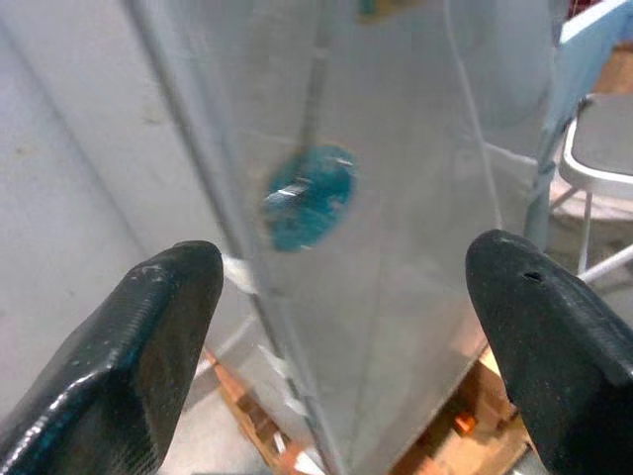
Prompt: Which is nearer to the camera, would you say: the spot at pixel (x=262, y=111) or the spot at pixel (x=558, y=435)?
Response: The spot at pixel (x=558, y=435)

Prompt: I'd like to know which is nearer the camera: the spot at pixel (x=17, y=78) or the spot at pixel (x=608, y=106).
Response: The spot at pixel (x=17, y=78)

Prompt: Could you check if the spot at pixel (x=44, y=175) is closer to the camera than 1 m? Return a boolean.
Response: True

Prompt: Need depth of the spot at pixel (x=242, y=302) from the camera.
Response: About 0.300 m

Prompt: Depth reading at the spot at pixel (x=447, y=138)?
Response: About 0.350 m

